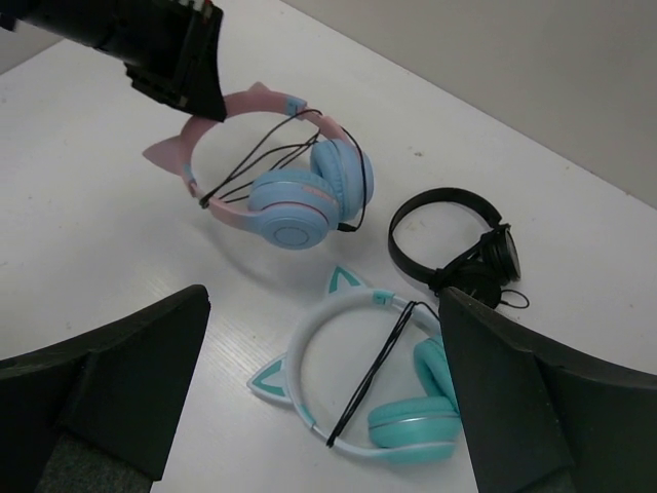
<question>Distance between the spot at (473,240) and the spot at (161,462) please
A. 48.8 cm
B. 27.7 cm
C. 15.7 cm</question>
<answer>A.</answer>
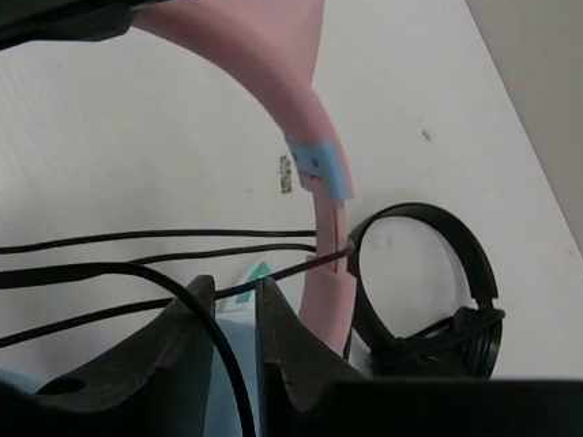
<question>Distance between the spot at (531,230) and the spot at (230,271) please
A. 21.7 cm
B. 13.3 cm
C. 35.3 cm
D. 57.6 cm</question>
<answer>C.</answer>
